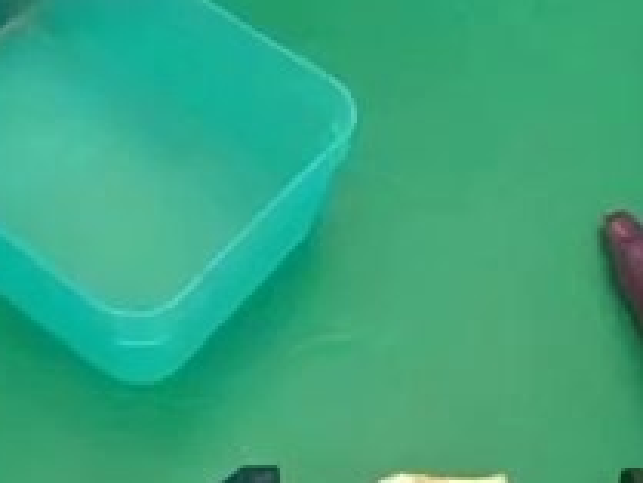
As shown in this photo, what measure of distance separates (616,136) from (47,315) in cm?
26.6

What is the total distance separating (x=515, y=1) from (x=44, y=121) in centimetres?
23.7

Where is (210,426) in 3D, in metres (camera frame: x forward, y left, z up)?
(0.352, 0.039, -0.066)

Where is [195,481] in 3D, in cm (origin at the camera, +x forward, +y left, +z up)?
(33.9, 4.3, -8.3)

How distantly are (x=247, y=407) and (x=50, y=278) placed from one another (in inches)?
3.36

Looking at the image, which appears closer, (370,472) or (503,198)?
(370,472)

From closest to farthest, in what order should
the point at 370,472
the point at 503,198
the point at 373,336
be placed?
the point at 370,472 < the point at 373,336 < the point at 503,198

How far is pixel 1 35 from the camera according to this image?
1.431 ft

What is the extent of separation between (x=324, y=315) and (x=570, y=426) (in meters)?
0.103

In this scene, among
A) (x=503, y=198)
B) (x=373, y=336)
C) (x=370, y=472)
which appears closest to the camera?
(x=370, y=472)

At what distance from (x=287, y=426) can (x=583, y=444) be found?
112 millimetres

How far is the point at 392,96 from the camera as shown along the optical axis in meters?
0.455

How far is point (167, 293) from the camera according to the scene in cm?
37.8

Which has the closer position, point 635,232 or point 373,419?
point 373,419

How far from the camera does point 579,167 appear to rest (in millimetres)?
446

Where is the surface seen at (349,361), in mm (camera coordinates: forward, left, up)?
(375, -11, -46)

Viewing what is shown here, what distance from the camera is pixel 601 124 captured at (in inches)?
18.20

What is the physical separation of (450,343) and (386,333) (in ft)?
0.084

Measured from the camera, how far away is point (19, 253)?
0.322 m

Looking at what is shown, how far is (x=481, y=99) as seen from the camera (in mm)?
461

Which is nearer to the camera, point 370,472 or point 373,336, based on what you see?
point 370,472

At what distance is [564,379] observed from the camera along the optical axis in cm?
38.2

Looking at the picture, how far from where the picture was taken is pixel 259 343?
1.228ft
